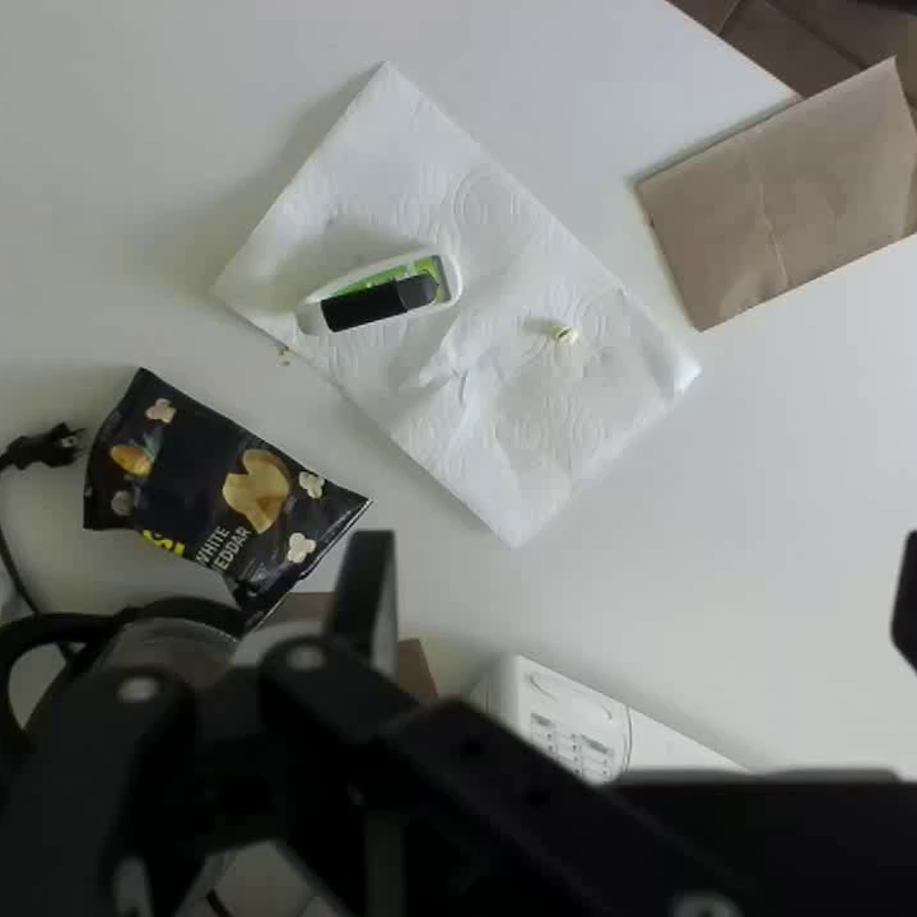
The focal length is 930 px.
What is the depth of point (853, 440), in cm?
63.1
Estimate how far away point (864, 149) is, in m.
0.567
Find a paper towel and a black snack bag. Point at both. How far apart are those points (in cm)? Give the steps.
Paper towel: pixel (522, 409), depth ≈ 63.2 cm
Black snack bag: pixel (219, 492), depth ≈ 61.3 cm
Gap in the image plane ≈ 20.8 cm
Depth gap = 63.2 − 61.3 = 1.9 cm
Straight-line distance = √(gap in the image plane² + depth gap²) = √(20.8² + 1.9²) = 20.9 cm
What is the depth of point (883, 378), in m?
0.616
